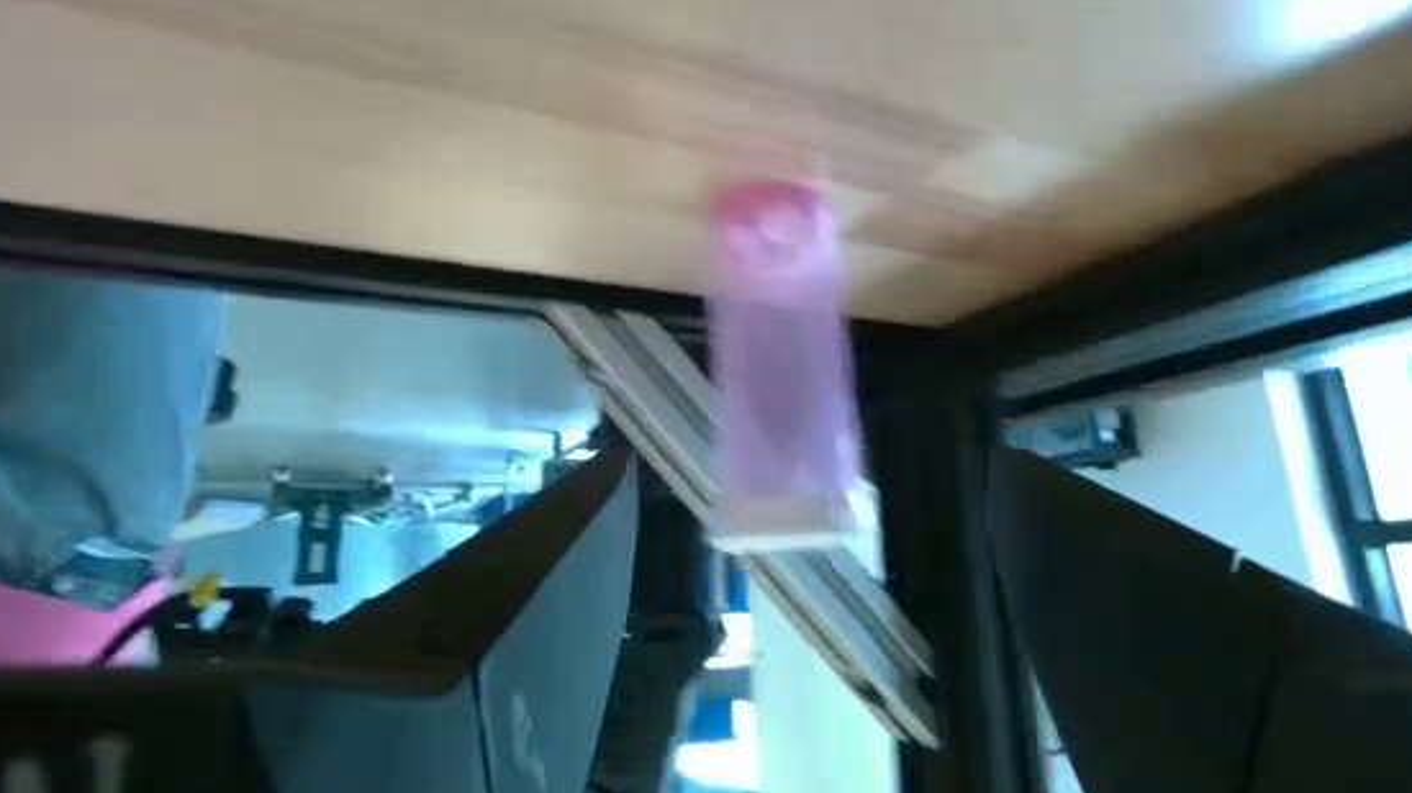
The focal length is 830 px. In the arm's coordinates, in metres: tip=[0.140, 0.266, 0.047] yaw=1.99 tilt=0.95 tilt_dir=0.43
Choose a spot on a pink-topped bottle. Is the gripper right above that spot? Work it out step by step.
Pink-topped bottle: pixel (781, 352)
Spot straight below the gripper: (808, 83)
Offset right in the picture ≈ -0.004 m
Offset up in the picture ≈ -0.029 m
Picture right, in the arm's axes = (cos(yaw), sin(yaw)) = (cos(1.99), sin(1.99)) = (-0.407, 0.913)
Picture up, in the arm's axes = (-sin(yaw), cos(yaw)) = (-0.913, -0.407)
Move = offset right × picture right + offset up × picture up = -0.004 × (-0.407, 0.913) + (-0.029) × (-0.913, -0.407) = (0.028, 0.008) m
Target = tip + move = (0.140, 0.266) + (0.028, 0.008) = (0.168, 0.274) m
Distance to move = √(0.028² + 0.008²) = 0.029 m
Lined up (within 0.02 m)? 0.029 ≥ 0.02, so no
